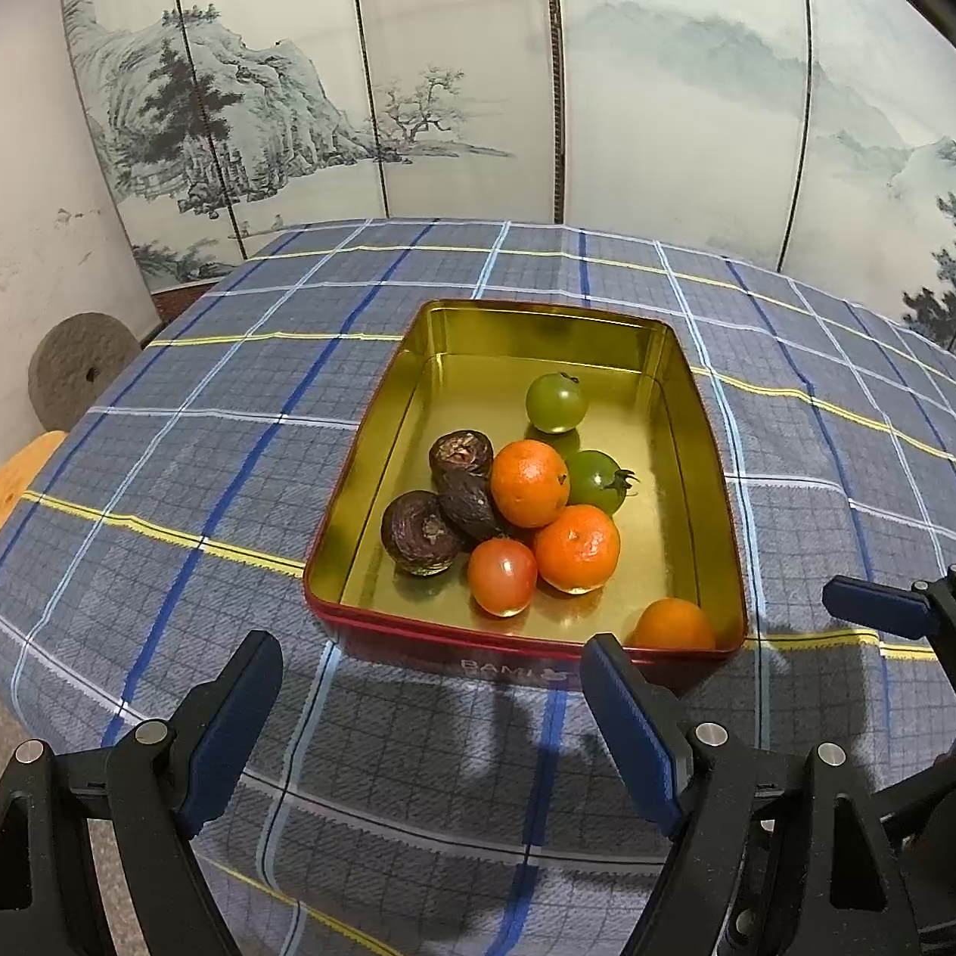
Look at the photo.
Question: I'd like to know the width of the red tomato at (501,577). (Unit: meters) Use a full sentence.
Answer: To grasp the red tomato at (501,577), the gripper must open about 0.030 m.

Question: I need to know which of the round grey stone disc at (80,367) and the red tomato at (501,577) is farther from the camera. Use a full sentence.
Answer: Between the round grey stone disc at (80,367) and the red tomato at (501,577), the more distant from the lens is the round grey stone disc.

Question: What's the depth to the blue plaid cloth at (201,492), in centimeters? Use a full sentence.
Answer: The blue plaid cloth at (201,492) has a depth from the camera of 27.6 cm.

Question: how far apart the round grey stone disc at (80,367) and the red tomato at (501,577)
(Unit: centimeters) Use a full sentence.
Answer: The estimated distance from the red tomato at (501,577) to the round grey stone disc at (80,367) is 159.9 cm.

